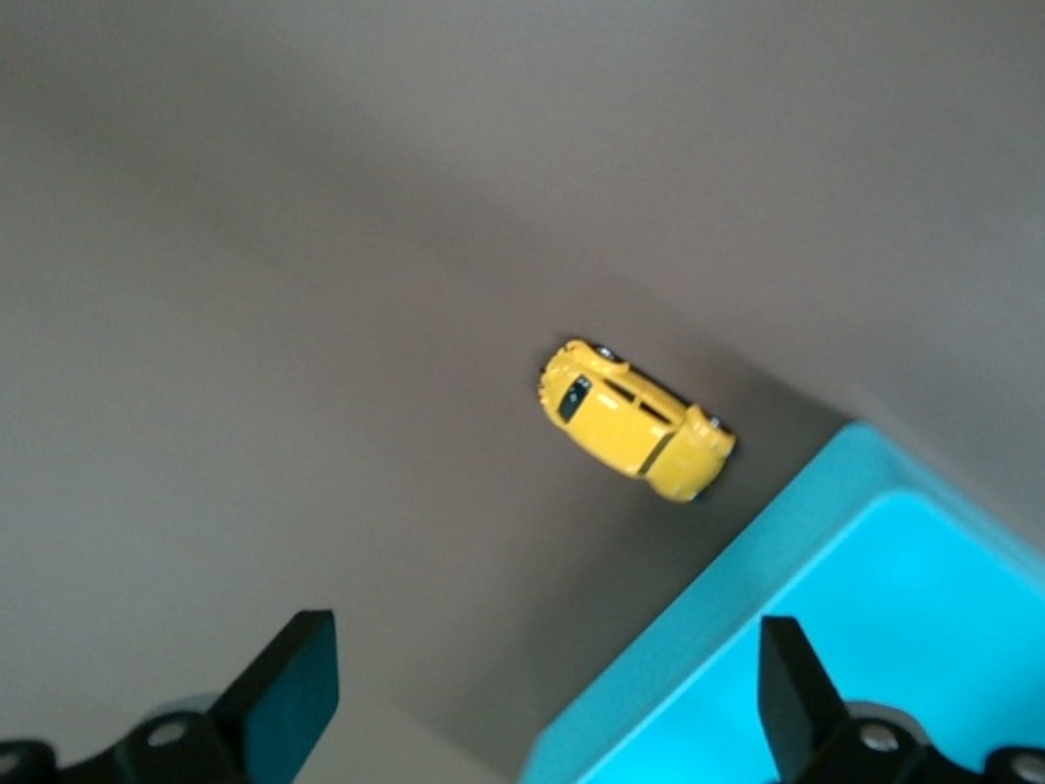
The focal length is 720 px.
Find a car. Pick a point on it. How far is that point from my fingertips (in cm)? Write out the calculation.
Where the fingertips would meet: pixel (554, 631), depth ~ 16.4 cm
Car: pixel (639, 422), depth ~ 36.4 cm
Ahead = object depth - fingertip depth = 36.4 - 16.4 = 20.0 cm
Right of the fingertips ~ 3.0 cm
Down from the fingertips ~ -3.3 cm
Total distance = sqrt(ahead**2 + right**2 + down**2) = sqrt(20.0**2 + 3.0**2 + (-3.3)**2) = 20.5 cm
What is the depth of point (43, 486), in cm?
47.0
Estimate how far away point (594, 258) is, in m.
0.370
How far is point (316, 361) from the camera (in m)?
0.412
